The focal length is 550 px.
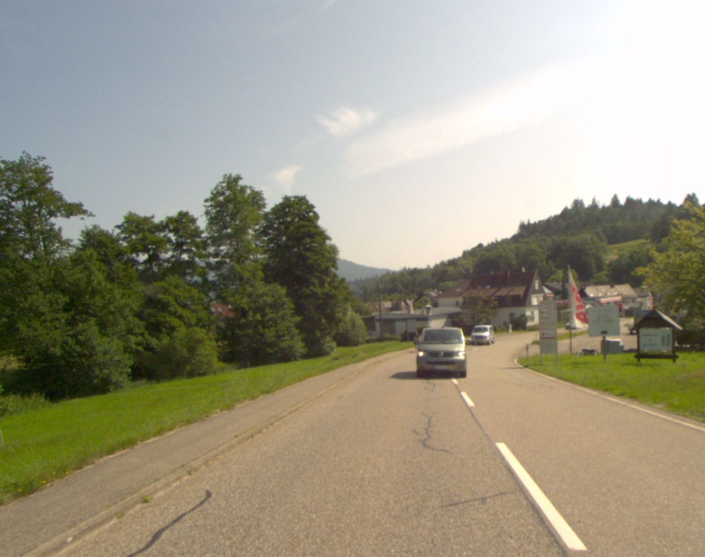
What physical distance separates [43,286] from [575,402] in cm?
4206

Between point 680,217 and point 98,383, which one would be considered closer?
point 680,217

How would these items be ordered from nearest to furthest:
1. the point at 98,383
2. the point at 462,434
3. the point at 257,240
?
the point at 462,434 → the point at 98,383 → the point at 257,240

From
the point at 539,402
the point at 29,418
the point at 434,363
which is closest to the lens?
the point at 539,402

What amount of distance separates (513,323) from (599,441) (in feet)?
237

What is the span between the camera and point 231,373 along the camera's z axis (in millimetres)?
50133

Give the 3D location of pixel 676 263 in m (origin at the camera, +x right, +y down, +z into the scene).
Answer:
(21.75, -1.10, 34.24)

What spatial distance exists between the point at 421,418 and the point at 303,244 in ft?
201

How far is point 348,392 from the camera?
16.2 meters

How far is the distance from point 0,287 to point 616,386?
3962cm

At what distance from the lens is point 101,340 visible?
42208mm

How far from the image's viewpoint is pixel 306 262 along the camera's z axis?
70014 millimetres

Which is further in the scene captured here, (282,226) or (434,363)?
(282,226)

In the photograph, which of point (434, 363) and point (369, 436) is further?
point (434, 363)

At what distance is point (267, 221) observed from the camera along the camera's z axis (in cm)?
6993

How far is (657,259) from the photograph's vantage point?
37264mm

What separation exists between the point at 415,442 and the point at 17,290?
39.7 meters

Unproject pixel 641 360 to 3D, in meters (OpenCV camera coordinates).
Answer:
(14.07, 3.95, 24.59)

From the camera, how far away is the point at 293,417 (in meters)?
11.3

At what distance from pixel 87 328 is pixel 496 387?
35336 millimetres

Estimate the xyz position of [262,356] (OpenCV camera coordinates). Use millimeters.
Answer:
(-9804, 9112, 63511)

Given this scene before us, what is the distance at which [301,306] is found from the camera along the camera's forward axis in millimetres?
69559

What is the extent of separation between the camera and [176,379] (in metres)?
49.6
